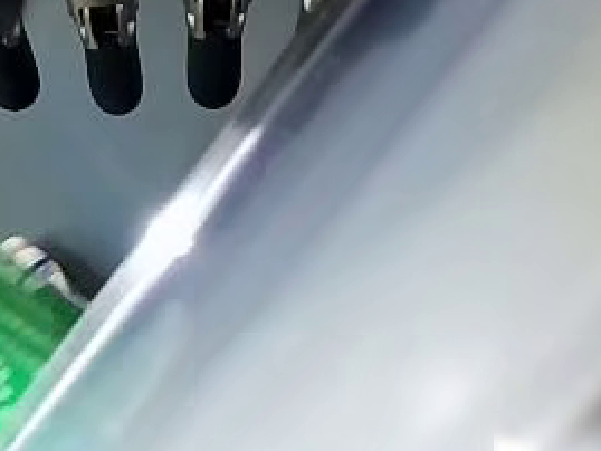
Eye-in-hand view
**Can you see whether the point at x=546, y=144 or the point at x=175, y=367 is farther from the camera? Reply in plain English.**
Probably the point at x=175, y=367.

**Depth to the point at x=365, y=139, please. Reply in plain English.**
The camera is 7.0 cm from the point at x=365, y=139.

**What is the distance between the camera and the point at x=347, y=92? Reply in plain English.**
The camera is 8.4 cm from the point at x=347, y=92.

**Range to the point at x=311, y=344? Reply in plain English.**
Somewhere near 8.4 cm.

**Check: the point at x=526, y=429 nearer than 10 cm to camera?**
yes

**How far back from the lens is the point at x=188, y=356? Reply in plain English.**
Approximately 8.9 cm.

